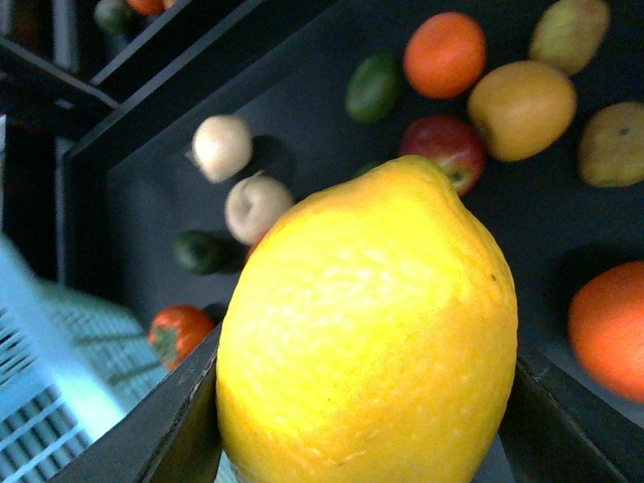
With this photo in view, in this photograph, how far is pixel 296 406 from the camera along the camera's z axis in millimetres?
65

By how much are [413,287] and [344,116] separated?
1.611 ft

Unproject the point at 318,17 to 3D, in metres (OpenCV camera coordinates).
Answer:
(-0.006, -0.334, 0.580)

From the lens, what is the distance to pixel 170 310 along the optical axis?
53.1cm

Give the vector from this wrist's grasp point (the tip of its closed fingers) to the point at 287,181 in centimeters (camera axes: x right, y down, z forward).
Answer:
(-5.6, -11.1, 44.9)

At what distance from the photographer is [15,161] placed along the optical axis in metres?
0.700

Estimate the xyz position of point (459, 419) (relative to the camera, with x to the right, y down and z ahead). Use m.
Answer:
(0.023, 0.029, 0.066)

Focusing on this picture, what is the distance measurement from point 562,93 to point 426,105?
0.151 m

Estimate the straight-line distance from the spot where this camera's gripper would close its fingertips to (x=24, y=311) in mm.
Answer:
176

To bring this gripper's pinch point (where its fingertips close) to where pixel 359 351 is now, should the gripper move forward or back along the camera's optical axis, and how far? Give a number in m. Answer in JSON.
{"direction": "back", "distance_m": 0.037}

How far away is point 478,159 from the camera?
0.388 m

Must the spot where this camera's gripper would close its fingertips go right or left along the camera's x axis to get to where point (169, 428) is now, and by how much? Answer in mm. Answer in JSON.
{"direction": "left", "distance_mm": 32}

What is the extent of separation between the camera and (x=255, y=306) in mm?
72

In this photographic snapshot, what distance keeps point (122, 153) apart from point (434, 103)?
1.892 feet

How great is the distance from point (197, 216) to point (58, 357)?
451mm

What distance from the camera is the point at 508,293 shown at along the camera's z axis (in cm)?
7.4

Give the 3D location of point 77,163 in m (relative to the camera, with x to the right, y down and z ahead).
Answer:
(-0.453, -0.154, 0.737)

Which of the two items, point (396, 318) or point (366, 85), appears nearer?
point (396, 318)

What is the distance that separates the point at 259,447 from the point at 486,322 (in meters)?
0.045

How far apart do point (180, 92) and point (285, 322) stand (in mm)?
681

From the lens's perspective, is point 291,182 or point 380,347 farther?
point 291,182

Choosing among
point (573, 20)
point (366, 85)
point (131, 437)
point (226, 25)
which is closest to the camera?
point (131, 437)

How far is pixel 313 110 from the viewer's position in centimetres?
55.2

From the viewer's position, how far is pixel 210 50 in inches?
23.65

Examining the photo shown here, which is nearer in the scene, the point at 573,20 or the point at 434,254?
the point at 434,254

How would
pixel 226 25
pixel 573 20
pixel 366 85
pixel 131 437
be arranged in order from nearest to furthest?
pixel 131 437
pixel 573 20
pixel 366 85
pixel 226 25

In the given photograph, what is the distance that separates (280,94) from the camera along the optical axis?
59.0cm
